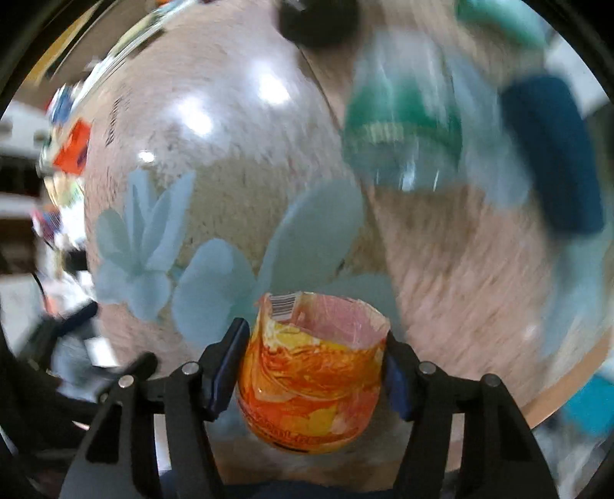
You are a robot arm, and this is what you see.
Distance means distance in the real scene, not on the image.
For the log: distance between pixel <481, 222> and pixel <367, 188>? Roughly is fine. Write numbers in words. Eight centimetres
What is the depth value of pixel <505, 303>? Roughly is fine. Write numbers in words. Twelve centimetres
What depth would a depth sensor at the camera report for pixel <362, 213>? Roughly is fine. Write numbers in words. Fourteen centimetres
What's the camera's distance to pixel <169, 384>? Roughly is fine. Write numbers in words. Six centimetres
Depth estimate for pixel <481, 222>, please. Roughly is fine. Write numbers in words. Thirteen centimetres
